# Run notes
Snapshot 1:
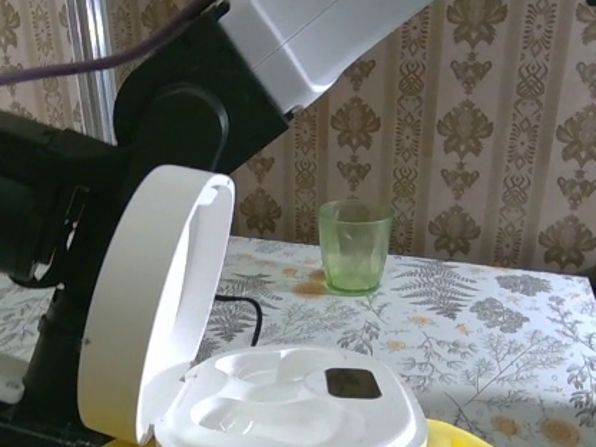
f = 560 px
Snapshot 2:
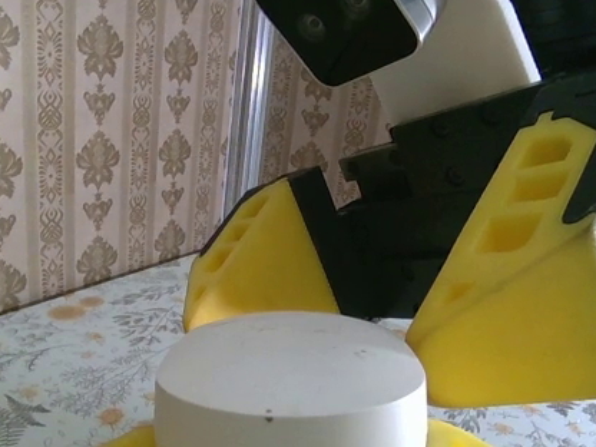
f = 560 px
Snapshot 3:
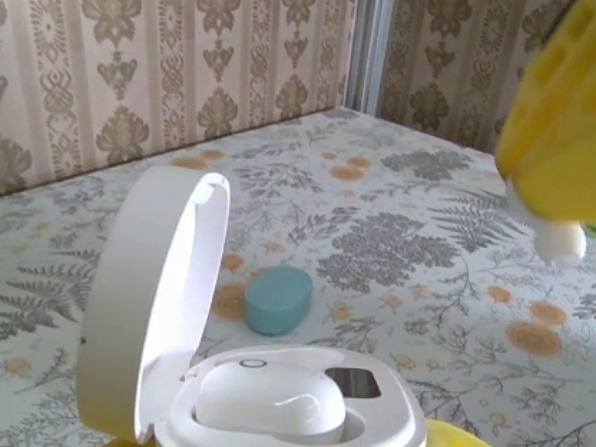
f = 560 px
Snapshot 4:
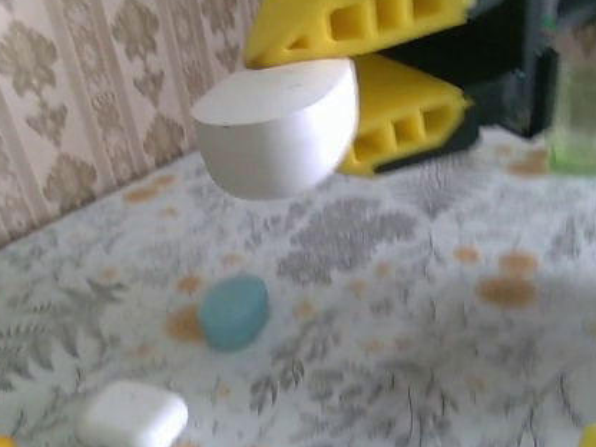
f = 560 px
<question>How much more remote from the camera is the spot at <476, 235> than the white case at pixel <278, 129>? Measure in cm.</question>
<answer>32.6</answer>
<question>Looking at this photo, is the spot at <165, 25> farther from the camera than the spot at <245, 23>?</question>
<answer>no</answer>
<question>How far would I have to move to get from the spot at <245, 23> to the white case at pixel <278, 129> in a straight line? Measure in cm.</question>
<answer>70.9</answer>
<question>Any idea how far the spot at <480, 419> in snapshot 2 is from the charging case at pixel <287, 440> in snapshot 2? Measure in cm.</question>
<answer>52.3</answer>
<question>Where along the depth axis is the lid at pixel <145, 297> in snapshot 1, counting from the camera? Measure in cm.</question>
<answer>6.6</answer>
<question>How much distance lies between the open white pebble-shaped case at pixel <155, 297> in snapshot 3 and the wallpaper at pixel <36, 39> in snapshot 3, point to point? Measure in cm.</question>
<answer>54.4</answer>
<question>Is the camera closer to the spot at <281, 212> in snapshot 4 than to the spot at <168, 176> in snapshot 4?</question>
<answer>yes</answer>
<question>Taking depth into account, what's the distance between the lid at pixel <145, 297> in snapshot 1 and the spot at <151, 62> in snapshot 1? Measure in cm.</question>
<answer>17.9</answer>
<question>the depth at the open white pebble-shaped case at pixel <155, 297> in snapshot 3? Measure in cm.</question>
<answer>6.2</answer>
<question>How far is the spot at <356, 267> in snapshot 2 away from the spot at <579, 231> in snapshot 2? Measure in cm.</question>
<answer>11.4</answer>
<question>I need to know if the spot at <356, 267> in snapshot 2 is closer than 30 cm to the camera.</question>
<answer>yes</answer>
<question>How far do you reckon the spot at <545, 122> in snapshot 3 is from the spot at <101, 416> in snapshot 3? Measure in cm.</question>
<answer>12.4</answer>
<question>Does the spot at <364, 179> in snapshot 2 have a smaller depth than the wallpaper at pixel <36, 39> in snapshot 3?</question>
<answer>yes</answer>
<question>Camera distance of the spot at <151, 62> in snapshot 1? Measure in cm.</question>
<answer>22.5</answer>
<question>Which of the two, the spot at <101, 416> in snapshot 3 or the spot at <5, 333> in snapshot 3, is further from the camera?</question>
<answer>spot at <5, 333> in snapshot 3</answer>
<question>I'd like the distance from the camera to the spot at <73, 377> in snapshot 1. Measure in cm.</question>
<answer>24.2</answer>
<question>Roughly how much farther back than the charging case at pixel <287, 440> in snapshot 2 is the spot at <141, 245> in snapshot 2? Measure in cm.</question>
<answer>73.8</answer>
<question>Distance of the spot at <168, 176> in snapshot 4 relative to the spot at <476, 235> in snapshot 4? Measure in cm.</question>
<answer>37.0</answer>
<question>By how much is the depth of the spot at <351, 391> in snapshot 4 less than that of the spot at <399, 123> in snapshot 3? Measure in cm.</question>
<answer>58.3</answer>
